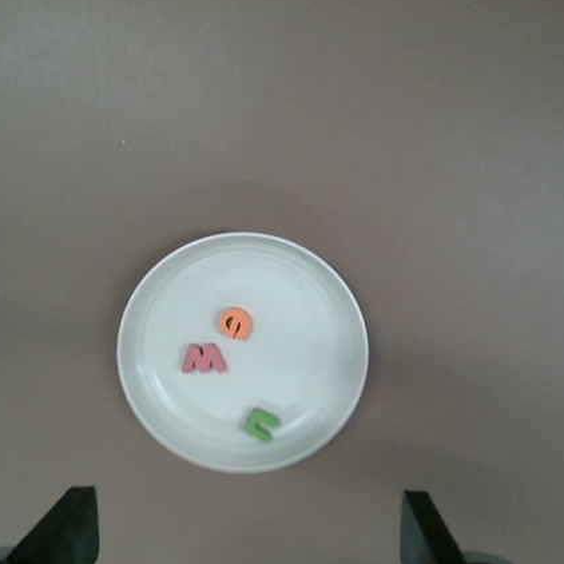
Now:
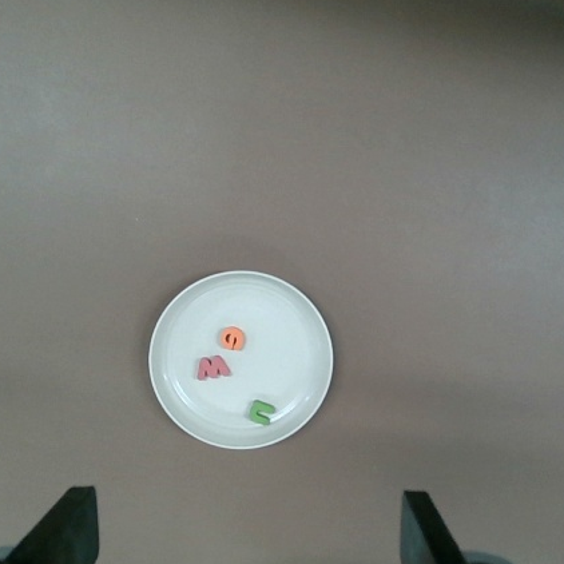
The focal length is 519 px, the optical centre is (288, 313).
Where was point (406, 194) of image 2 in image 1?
[498, 155]
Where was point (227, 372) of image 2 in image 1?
[223, 366]
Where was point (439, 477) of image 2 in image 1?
[478, 530]
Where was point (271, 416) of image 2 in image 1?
[274, 431]
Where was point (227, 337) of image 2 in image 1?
[229, 321]
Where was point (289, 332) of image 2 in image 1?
[312, 323]
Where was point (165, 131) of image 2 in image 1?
[173, 21]
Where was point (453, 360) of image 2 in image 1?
[522, 386]
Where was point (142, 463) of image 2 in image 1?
[98, 469]
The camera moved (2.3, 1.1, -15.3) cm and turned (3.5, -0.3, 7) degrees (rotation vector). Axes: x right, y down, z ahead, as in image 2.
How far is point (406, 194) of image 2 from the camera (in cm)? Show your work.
Match in image 1: (498, 155)
Lens distortion: small
With the camera's turn undone = (498, 155) rotated by (-3.5, 0.3, -7) degrees = (479, 165)
Parallax in x = 479 - 406 = 73 px
Pixels from centre = 479 - 288 = 191 px
Depth = (focal length * move right - pixels from centre * move ahead) / parallax = (519 * 2.3 - 191 * (-15.3)) / 73 = (1193.7 - (-2922.3)) / 73 = 4116 / 73 = 56.4 cm
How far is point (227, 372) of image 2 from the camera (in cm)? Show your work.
Match in image 1: (223, 366)
Lens distortion: small
With the camera's turn undone = (223, 366) rotated by (-3.5, 0.3, -7) degrees = (234, 406)
Parallax in y = 406 - 372 = 34 px
Pixels from centre = 406 - 313 = 93 px
Depth = (focal length * move down - pixels from centre * move ahead) / parallax = (519 * 1.1 - 93 * (-15.3)) / 34 = (570.9 - (-1422.9)) / 34 = 1993.8 / 34 = 58.6 cm
